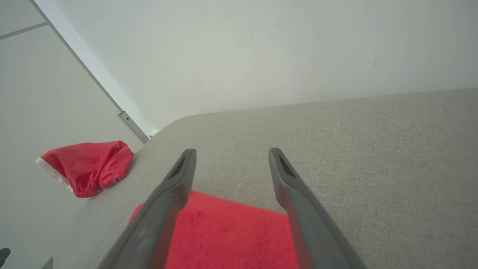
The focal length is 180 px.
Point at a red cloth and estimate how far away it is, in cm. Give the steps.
Location: (92, 163)
Edges: (84, 143), (95, 195)
Apparent span = √((95 - 84)² + (195 - 143)²) = 53 px
Actual span ≈ 12.5 cm
Depth = focal length · actual span / apparent span = 180 · 12.5 / 53 = 42.5 cm
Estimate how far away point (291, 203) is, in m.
0.07
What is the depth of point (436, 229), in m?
0.12
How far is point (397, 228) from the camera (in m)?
0.13
